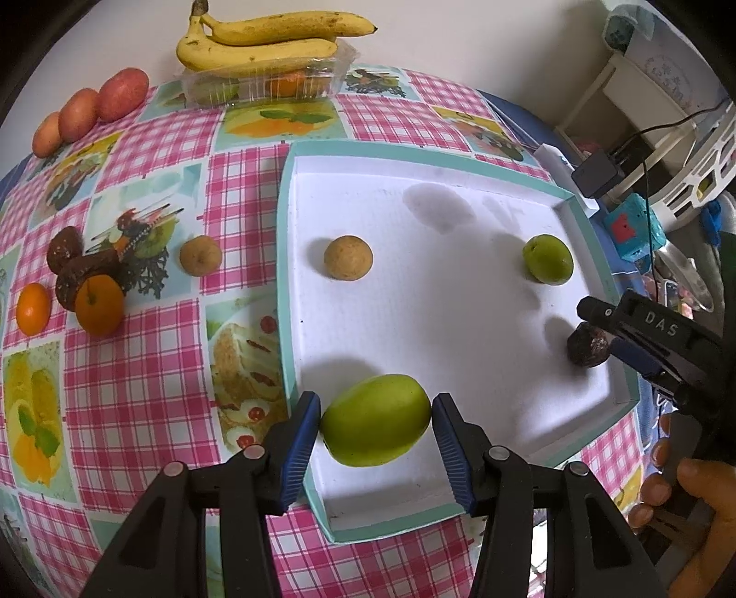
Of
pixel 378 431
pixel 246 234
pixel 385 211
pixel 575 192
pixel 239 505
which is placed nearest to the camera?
pixel 239 505

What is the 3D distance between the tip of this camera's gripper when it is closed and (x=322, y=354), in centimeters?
3.6

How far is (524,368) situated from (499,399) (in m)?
0.032

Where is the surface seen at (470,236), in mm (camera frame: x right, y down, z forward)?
(74, -66, 199)

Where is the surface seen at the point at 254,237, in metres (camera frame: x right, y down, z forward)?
(-0.075, -0.055, 0.163)

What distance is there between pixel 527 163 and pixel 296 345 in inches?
13.01

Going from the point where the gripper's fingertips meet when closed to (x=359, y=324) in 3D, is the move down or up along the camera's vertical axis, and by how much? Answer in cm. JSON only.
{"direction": "up", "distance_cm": 3.4}

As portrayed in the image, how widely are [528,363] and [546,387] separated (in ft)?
0.084

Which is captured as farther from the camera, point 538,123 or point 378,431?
point 538,123

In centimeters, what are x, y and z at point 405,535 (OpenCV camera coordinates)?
(1.8, 12.1, 12.7)

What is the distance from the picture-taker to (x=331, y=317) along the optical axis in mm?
154

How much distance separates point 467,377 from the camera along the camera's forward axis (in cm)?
16.3

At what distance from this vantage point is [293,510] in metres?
0.121

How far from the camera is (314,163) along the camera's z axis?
17.4cm

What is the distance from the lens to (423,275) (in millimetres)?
177

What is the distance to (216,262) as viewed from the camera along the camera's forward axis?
0.466ft

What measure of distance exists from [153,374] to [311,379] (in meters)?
0.094

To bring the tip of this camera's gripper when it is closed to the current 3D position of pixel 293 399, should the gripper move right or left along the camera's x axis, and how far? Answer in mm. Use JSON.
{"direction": "left", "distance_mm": 34}

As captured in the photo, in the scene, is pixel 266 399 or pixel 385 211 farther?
pixel 385 211

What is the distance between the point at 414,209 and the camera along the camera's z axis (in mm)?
193

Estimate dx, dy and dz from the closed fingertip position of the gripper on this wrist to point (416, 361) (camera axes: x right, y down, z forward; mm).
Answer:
(25, -13, 28)

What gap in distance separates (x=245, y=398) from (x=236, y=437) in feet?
0.071

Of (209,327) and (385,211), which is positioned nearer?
(209,327)

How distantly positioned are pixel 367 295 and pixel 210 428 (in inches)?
4.57

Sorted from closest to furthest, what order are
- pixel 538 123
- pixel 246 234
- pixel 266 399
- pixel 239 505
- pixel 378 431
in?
pixel 239 505
pixel 378 431
pixel 266 399
pixel 246 234
pixel 538 123

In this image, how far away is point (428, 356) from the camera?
161mm

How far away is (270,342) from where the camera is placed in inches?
5.76
